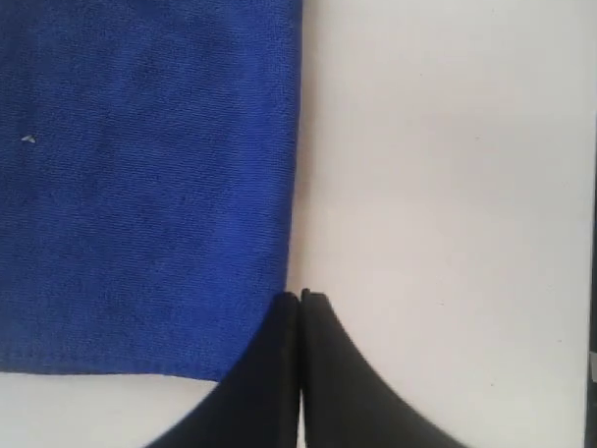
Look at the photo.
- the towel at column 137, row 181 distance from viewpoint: 22.1 cm
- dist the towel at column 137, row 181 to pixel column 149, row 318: 6.3 cm
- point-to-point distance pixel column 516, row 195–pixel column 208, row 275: 15.7 cm
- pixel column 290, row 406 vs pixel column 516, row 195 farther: pixel column 516, row 195
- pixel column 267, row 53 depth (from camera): 22.1 cm
